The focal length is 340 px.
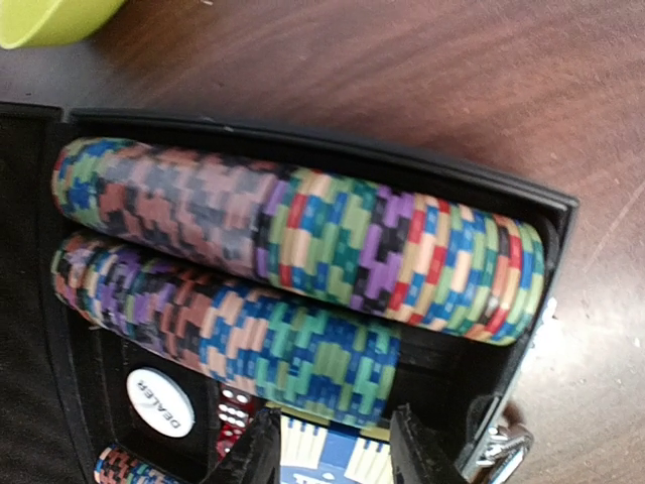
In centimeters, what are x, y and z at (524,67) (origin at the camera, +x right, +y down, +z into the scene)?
(7.5, -7.2, 10.5)

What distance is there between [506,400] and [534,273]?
0.047 m

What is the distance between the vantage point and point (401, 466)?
76 millimetres

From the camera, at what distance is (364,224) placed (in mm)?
87

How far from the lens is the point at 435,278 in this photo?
0.084m

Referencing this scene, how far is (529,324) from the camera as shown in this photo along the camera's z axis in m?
0.088

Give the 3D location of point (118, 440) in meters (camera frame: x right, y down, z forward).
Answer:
(-0.138, 0.121, 0.166)

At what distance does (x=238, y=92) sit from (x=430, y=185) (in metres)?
0.090

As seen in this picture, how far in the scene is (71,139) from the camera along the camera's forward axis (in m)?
0.113

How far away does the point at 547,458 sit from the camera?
133 mm

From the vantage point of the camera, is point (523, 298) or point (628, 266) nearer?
point (523, 298)

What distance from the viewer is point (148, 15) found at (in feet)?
0.431

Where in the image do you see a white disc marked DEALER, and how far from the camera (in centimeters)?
(162, 400), 16.3 centimeters

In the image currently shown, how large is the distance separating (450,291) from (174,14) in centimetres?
17.5

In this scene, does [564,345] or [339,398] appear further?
[564,345]

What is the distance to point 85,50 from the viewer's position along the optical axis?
144 mm

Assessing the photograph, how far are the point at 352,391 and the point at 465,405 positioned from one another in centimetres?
4.5
